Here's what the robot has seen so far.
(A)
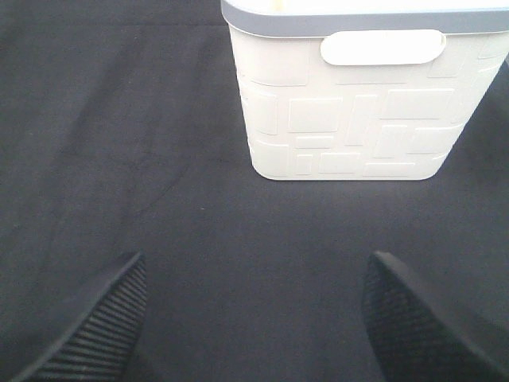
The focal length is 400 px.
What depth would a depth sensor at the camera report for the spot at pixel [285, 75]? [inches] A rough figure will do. 14 inches.
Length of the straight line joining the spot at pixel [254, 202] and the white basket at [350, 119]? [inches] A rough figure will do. Roughly 6 inches in a straight line.
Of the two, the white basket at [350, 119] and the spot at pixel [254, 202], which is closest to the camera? The white basket at [350, 119] is nearer the lens.
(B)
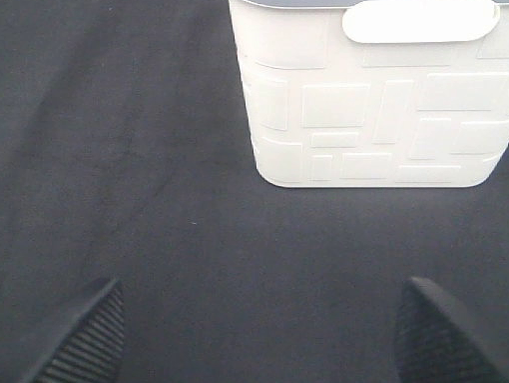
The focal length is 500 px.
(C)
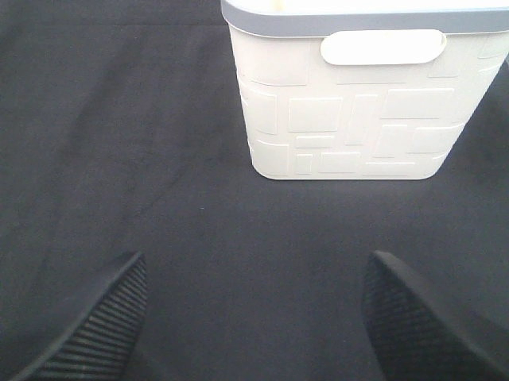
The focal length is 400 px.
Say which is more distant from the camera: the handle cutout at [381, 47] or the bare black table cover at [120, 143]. That's the bare black table cover.
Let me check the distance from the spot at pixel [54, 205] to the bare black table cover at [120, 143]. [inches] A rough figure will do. Somewhere around 5 inches.
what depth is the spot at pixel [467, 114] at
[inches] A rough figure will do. Close to 15 inches.
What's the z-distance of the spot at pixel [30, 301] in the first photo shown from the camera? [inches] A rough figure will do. Maybe 16 inches.
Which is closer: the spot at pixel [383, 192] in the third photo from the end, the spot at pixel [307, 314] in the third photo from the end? The spot at pixel [307, 314] in the third photo from the end is nearer the lens.
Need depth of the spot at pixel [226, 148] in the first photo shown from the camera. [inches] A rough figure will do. Its depth is about 21 inches.
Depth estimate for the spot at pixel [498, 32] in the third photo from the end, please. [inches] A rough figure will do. The camera is 12 inches from the spot at pixel [498, 32] in the third photo from the end.
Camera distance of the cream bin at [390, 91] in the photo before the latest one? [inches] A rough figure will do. Estimated at 15 inches.
